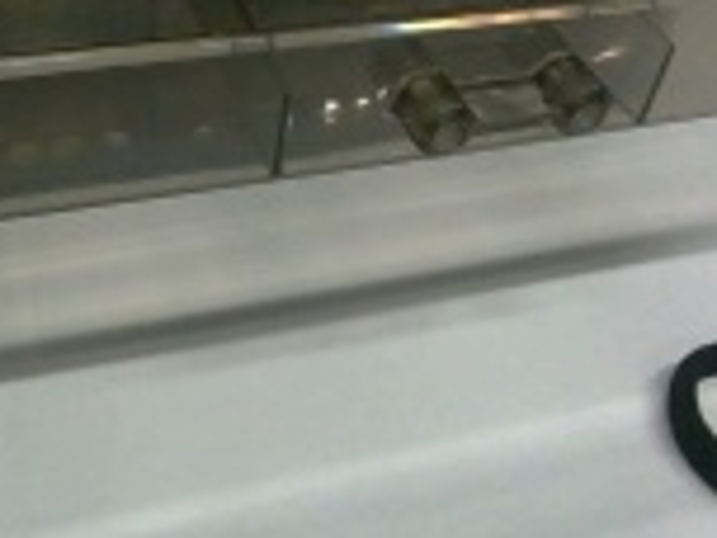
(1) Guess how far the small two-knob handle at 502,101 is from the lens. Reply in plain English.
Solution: Measured from the camera, the small two-knob handle at 502,101 is 17.1 centimetres away.
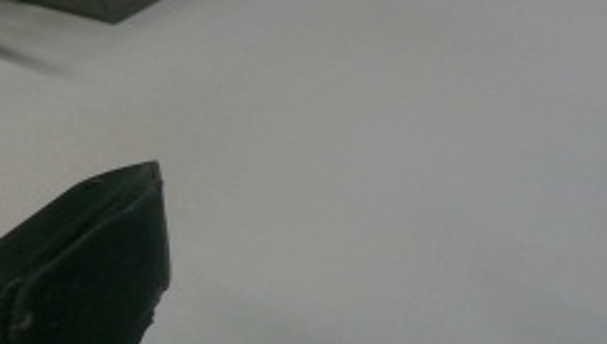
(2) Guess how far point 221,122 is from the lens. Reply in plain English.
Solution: Measured from the camera, point 221,122 is 28.1 centimetres away.
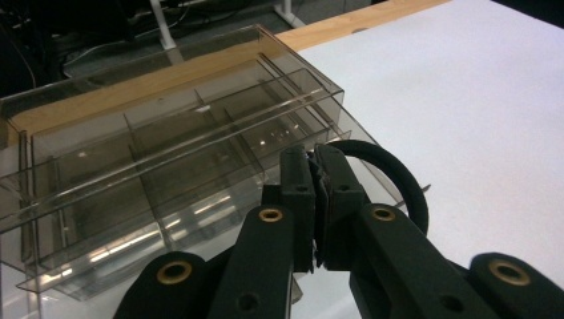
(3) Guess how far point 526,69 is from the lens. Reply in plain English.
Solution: Measured from the camera, point 526,69 is 39.9 centimetres away.
